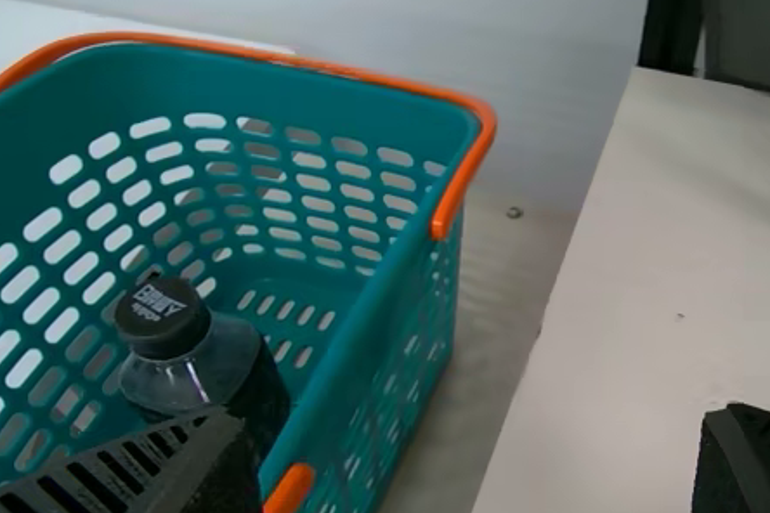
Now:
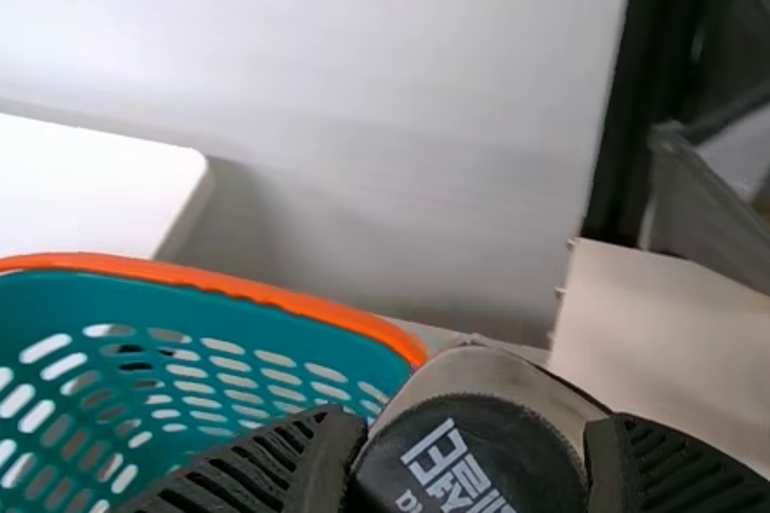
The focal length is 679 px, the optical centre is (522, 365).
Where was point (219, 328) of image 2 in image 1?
[302, 114]
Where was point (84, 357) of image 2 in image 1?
[180, 149]
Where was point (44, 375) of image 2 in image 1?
[147, 156]
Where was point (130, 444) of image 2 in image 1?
[213, 257]
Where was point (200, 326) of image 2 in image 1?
[286, 113]
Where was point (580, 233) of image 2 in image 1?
[636, 64]
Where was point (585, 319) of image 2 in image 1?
[637, 125]
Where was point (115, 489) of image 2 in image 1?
[196, 295]
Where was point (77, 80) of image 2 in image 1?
out of view
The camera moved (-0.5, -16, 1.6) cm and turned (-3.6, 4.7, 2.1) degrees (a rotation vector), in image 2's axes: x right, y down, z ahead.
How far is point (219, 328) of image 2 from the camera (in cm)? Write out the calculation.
Same point in image 1: (302, 114)
Lens distortion: small
Without the rotation = (302, 114) rotated by (3.6, -4.7, -2.1) degrees = (221, 65)
Parallax in y = 65 − 328 = -263 px
Pixels from centre = 65 − 365 = -300 px
Depth = (focal length × move down − pixels from centre × move ahead) ÷ parallax = (679 × (-16) − (-300) × 1.6) ÷ (-263) = (-10864 − (-480)) ÷ (-263) = -10384 ÷ (-263) = 39.5 cm
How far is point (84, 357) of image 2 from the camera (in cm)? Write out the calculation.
Same point in image 1: (180, 149)
Lens distortion: small
Without the rotation = (180, 149) rotated by (3.6, -4.7, -2.1) degrees = (89, 104)
Parallax in y = 104 − 357 = -253 px
Pixels from centre = 104 − 365 = -261 px
Depth = (focal length × move down − pixels from centre × move ahead) ÷ parallax = (679 × (-16) − (-261) × 1.6) ÷ (-253) = (-10864 − (-417.6)) ÷ (-253) = -10446.4 ÷ (-253) = 41.3 cm
